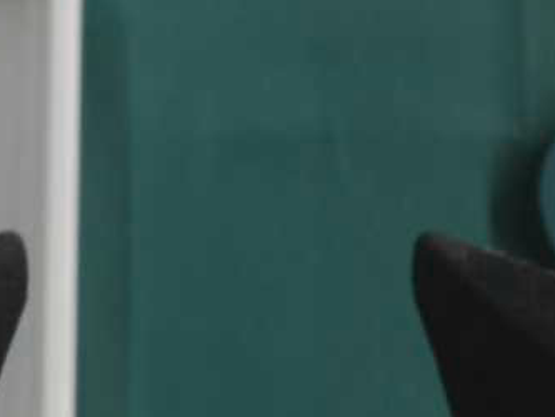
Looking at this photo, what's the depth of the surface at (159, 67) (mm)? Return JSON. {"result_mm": 379}
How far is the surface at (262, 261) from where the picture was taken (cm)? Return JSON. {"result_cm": 36.9}
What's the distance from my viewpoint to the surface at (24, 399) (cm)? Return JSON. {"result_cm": 35.0}
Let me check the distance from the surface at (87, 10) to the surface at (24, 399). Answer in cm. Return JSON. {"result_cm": 14.0}
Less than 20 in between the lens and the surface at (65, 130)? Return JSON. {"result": true}
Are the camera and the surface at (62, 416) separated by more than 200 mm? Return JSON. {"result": true}
